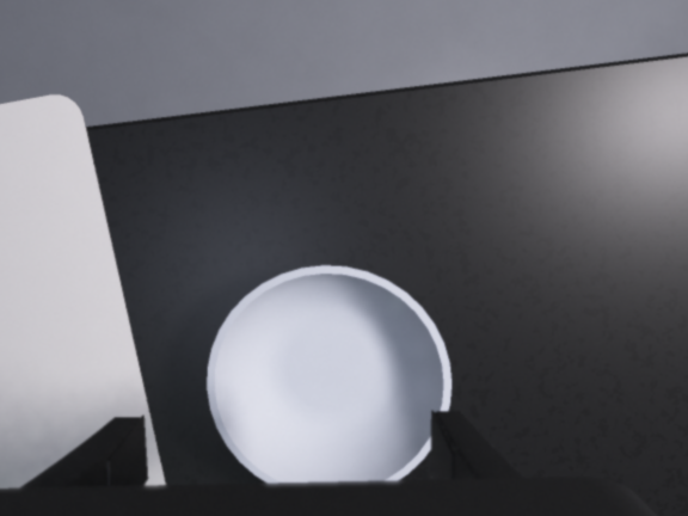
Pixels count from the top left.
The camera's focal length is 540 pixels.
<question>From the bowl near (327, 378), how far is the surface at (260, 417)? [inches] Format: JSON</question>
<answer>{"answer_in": 1.3}</answer>
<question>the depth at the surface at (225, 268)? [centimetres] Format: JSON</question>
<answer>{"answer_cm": 23.2}</answer>
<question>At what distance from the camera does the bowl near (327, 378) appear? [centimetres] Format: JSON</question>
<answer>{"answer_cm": 23.4}</answer>
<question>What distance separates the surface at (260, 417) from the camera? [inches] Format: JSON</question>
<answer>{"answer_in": 9.0}</answer>
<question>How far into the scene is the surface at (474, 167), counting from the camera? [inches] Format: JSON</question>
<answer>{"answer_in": 8.8}</answer>
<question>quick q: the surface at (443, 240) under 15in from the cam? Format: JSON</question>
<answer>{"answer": true}</answer>
